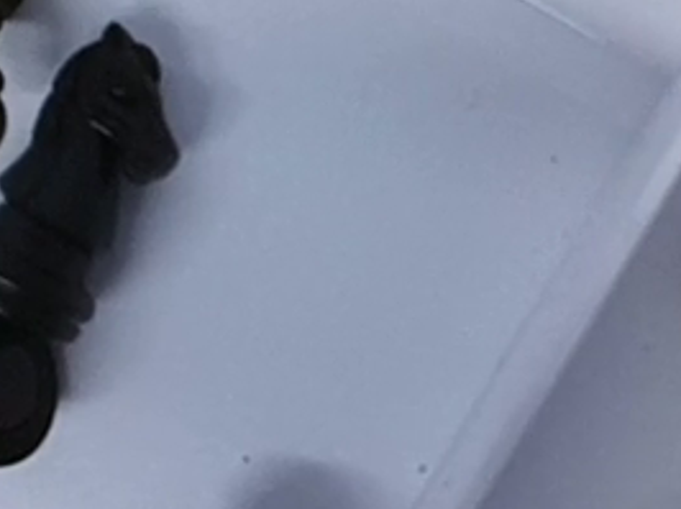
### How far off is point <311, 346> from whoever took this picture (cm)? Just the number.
9.1

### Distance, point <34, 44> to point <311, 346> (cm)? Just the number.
4.8

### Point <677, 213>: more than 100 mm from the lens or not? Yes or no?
no

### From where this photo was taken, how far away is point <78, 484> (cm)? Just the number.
9.6

